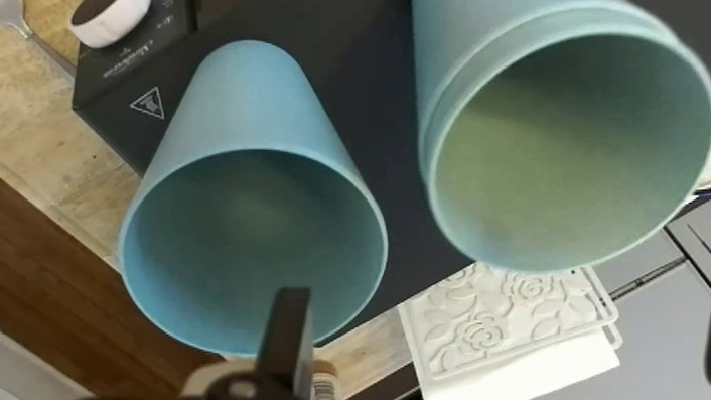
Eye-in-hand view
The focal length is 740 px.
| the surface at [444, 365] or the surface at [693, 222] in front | The surface at [444, 365]. |
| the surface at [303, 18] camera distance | 0.338 m. |
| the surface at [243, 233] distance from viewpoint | 0.318 m. |
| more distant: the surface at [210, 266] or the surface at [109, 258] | The surface at [109, 258]. |
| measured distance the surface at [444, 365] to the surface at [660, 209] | 0.373 m. |
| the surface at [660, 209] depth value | 0.234 m. |
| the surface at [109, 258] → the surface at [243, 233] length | 0.375 m. |
